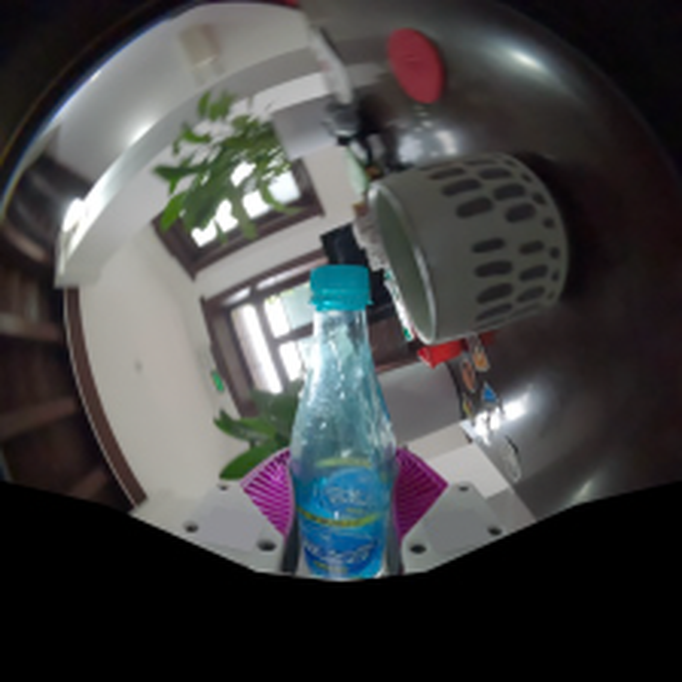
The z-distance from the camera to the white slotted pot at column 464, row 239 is 11.2 cm.
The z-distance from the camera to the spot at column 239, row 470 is 51.6 cm.
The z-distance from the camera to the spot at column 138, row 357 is 234.1 cm.
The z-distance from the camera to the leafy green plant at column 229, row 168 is 50.8 cm.
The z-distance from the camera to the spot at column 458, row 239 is 11.4 cm.
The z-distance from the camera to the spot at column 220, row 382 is 358.1 cm.
